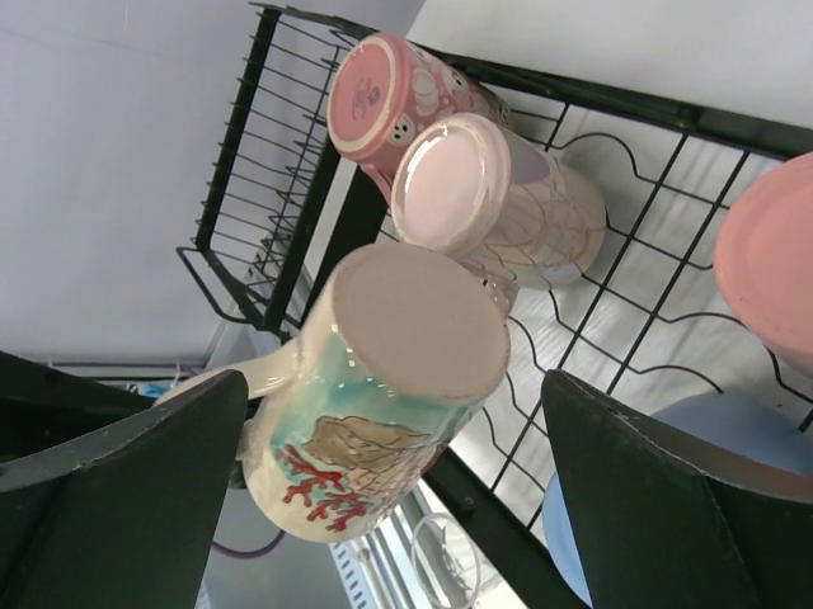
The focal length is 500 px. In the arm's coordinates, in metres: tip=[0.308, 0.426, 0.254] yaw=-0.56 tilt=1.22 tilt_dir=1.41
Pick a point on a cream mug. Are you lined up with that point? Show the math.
Cream mug: pixel (484, 199)
Spot straight below the gripper: (494, 380)
Gap right in the image ≈ -0.031 m
Gap up in the image ≈ 0.090 m
Image right, in the arm's axes = (cos(yaw), sin(yaw)) = (cos(-0.56), sin(-0.56)) = (0.847, -0.531)
Image up, in the arm's axes = (-sin(yaw), cos(yaw)) = (0.531, 0.847)
Move = gap right × image right + gap up × image up = -0.031 × (0.847, -0.531) + 0.090 × (0.531, 0.847) = (0.022, 0.093) m
New position = tip + move = (0.308, 0.426) + (0.022, 0.093) = (0.330, 0.519) m
Distance to move = √(0.022² + 0.093²) = 0.096 m
Lined up (within 0.02 m)? 0.096 ≥ 0.02, so no
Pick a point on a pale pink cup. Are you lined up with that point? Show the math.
Pale pink cup: pixel (764, 250)
Spot straight below the gripper: (494, 380)
Gap right in the image ≈ 0.082 m
Gap up in the image ≈ 0.038 m
Image right, in the arm's axes = (cos(yaw), sin(yaw)) = (cos(-0.56), sin(-0.56)) = (0.847, -0.531)
Image up, in the arm's axes = (-sin(yaw), cos(yaw)) = (0.531, 0.847)
Move = gap right × image right + gap up × image up = 0.082 × (0.847, -0.531) + 0.038 × (0.531, 0.847) = (0.090, -0.011) m
New position = tip + move = (0.308, 0.426) + (0.090, -0.011) = (0.398, 0.415) m
Distance to move = √(0.090² + (-0.011)²) = 0.091 m
Lined up (within 0.02 m)? 0.091 ≥ 0.02, so no
